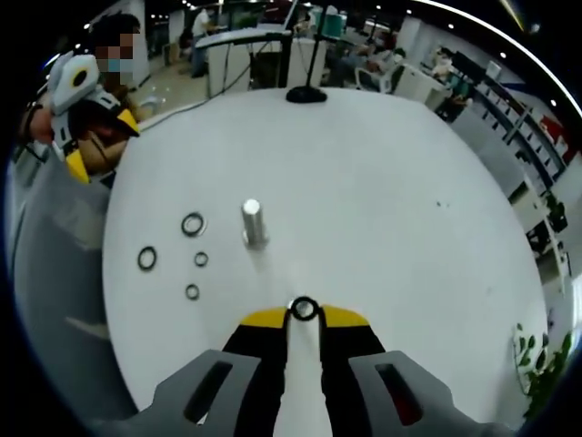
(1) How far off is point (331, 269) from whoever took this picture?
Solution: 22.2 centimetres
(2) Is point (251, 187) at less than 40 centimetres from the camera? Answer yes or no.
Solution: Yes
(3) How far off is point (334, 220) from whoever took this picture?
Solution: 25.6 centimetres
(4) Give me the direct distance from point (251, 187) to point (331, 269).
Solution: 15.7 centimetres
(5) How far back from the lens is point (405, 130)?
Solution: 44.5 centimetres
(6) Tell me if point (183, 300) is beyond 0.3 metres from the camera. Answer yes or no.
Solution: No
